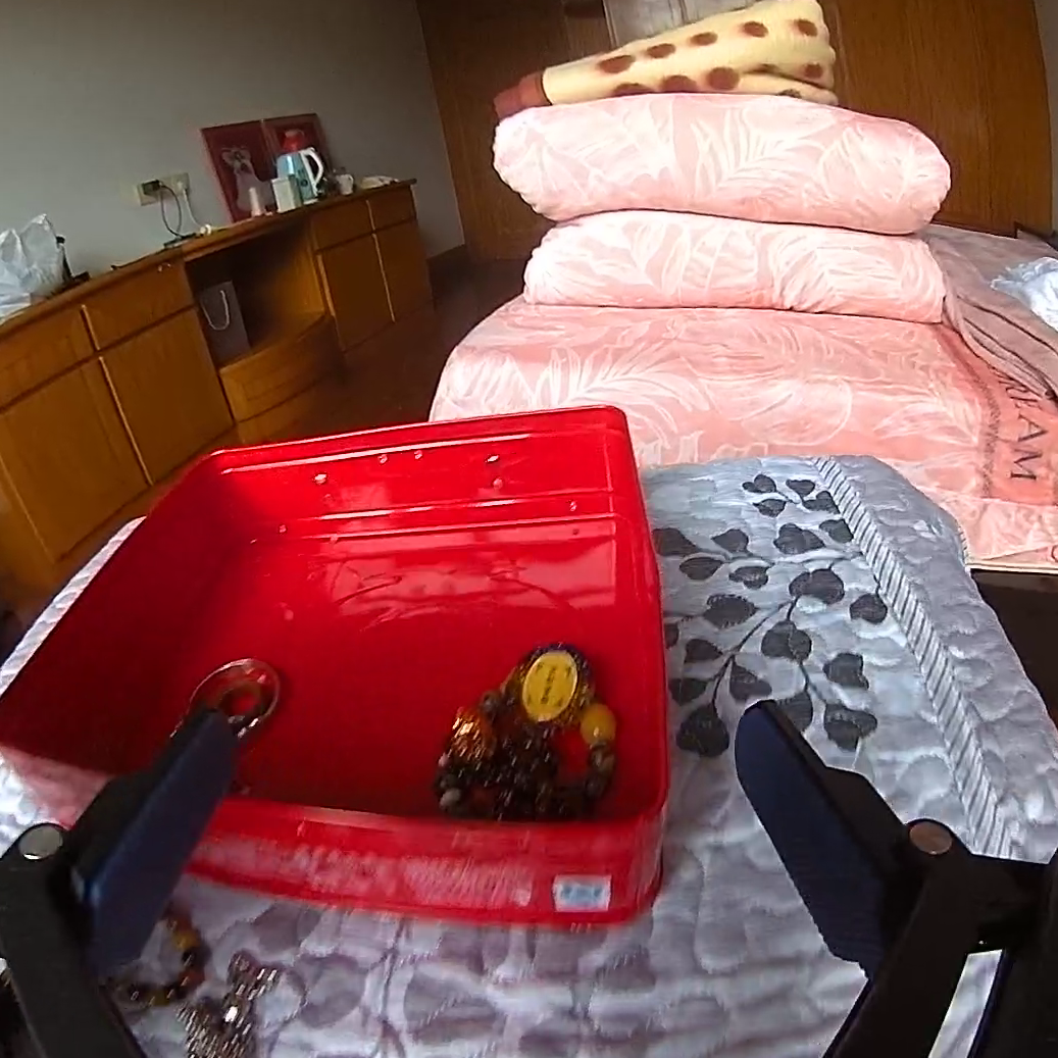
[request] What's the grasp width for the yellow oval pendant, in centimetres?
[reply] 2.4 centimetres
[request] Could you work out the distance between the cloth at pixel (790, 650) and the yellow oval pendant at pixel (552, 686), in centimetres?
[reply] 10.6 centimetres
